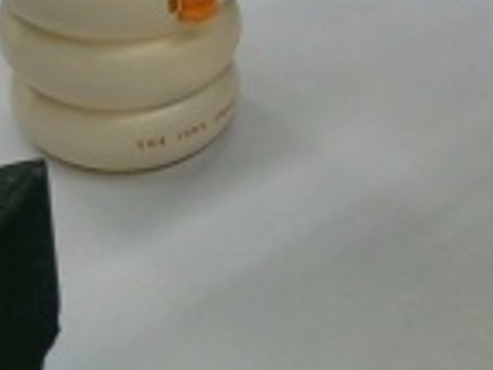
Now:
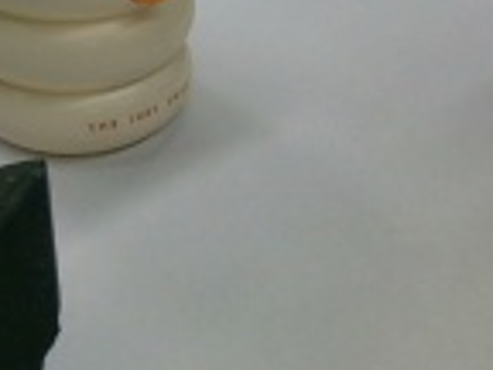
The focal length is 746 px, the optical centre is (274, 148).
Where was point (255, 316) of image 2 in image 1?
[301, 334]
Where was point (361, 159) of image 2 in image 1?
[408, 175]
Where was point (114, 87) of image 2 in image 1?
[162, 105]
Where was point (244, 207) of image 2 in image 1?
[291, 223]
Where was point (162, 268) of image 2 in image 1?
[209, 285]
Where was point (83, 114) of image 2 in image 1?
[132, 132]
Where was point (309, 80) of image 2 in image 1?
[356, 95]
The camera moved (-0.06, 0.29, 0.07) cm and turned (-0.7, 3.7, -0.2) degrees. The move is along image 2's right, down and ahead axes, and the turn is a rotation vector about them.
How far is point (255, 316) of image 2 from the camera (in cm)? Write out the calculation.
Same point in image 1: (301, 334)
Lens distortion: small
Corrected for the turn = (301, 334) rotated by (0.7, -3.7, 0.2) degrees = (252, 324)
Shift in y = 324 - 316 = 8 px, too small to triangulate
Depth ≈ 26.1 cm
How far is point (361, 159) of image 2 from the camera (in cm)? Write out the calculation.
Same point in image 1: (408, 175)
Lens distortion: small
Corrected for the turn = (408, 175) rotated by (0.7, -3.7, 0.2) degrees = (359, 166)
Shift in y = 166 - 159 = 7 px, too small to triangulate
Depth ≈ 33.6 cm
